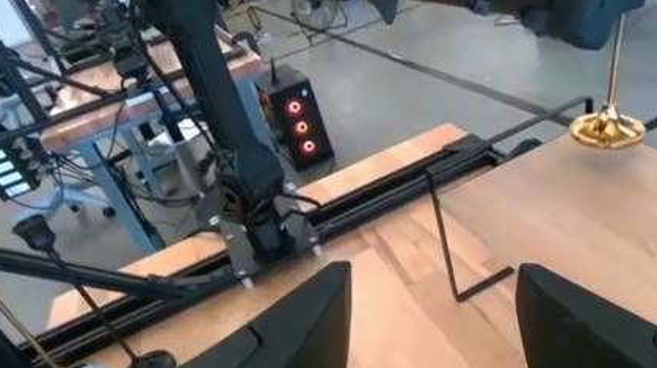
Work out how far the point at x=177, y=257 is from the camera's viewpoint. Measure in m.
0.85
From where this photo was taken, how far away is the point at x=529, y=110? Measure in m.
2.73
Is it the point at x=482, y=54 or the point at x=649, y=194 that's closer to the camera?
point at x=649, y=194
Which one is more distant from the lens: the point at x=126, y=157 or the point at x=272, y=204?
point at x=126, y=157
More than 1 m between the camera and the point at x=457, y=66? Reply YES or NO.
YES
